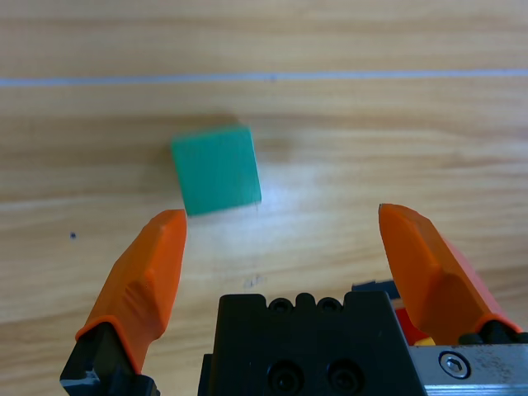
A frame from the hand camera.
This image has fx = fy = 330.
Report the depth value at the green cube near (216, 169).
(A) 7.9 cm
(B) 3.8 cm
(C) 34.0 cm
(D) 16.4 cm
D
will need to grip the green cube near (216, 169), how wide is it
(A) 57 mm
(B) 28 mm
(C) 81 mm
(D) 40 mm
D
